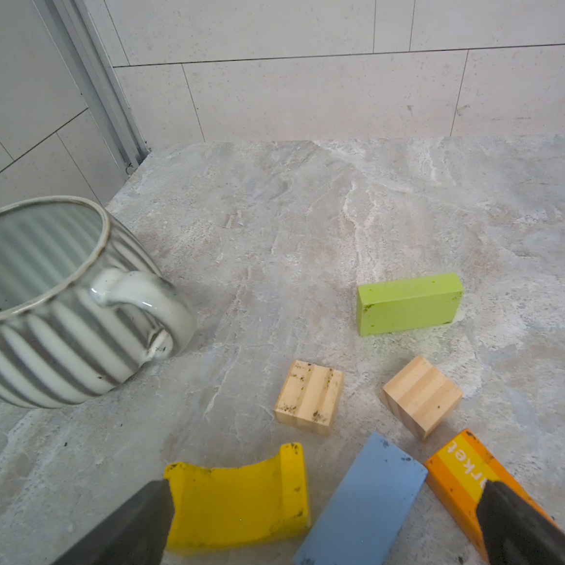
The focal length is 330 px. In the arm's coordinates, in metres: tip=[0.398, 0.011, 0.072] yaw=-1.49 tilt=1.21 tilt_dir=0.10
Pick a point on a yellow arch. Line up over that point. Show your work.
Yellow arch: at (237, 504)
Going straight down, the gripper lands at: (329, 540)
Error right in the image ≈ -0.041 m
Error up in the image ≈ 0.013 m
Image right, in the arm's axes = (cos(yaw), sin(yaw)) = (cos(-1.49), sin(-1.49)) = (0.081, -0.997)
Image up, in the arm's axes = (-sin(yaw), cos(yaw)) = (0.997, 0.081)
Move = error right · image right + error up · image up = -0.041 · (0.081, -0.997) + 0.013 · (0.997, 0.081) = (0.010, 0.042) m
Goal = tip + move = (0.398, 0.011) + (0.010, 0.042) = (0.408, 0.053) m
Distance to move = √(0.010² + 0.042²) = 0.043 m
Already lined up (within 0.02 m)? 0.043 ≥ 0.02, so no
